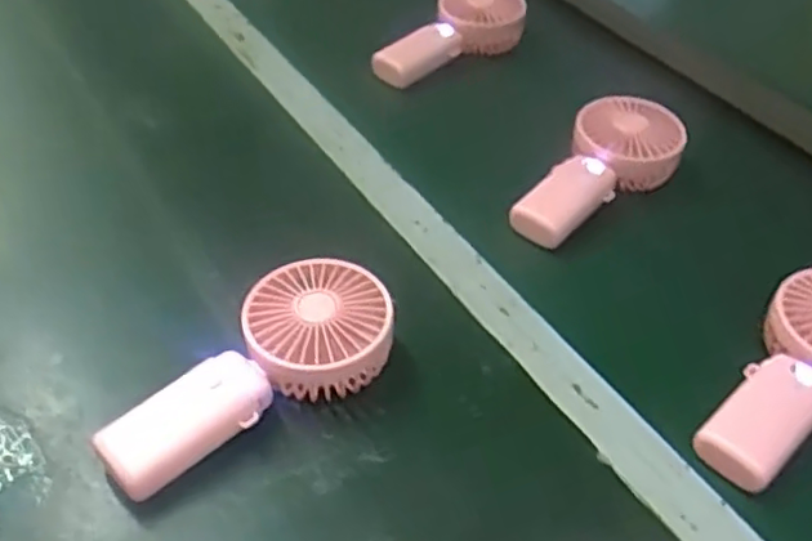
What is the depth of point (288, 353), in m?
0.43
